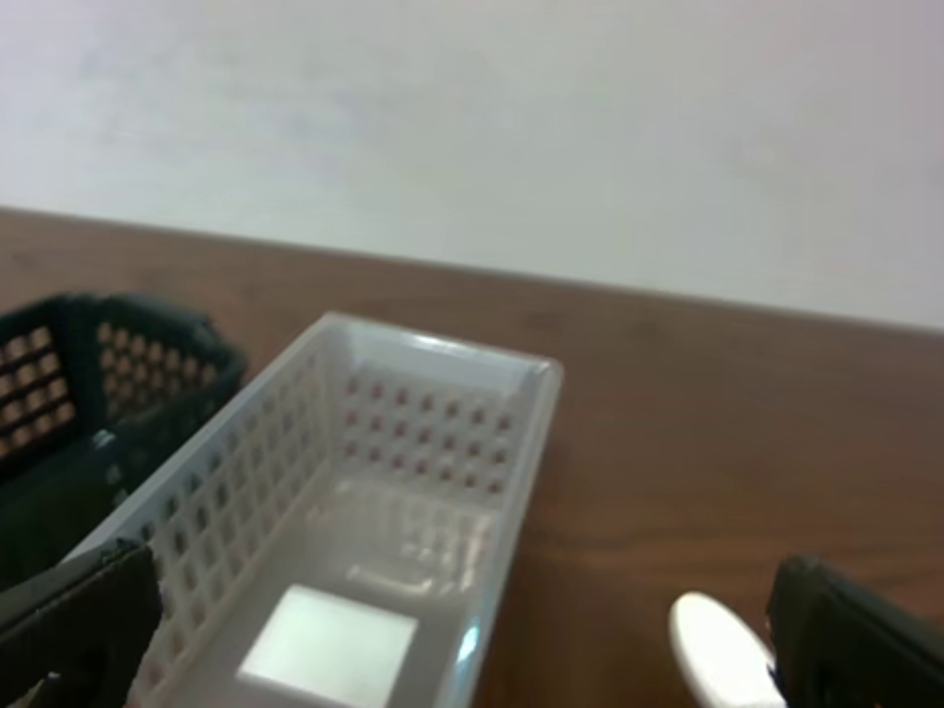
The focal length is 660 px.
For the black basket near (1, 430), what's the left/right correction for the gripper (centimeters)? -> left 23.6
Compute the distance along the gripper's forward axis from the finger tips to the white basket near (331, 511). Measure in centimeters. -> 20.2
camera to the black basket near (1, 430) distance pls
Measure in centimeters. -> 33.4
How far do the fingertips need to slide left or right to match up with the white basket near (331, 511) (centimeters)? -> left 6.6
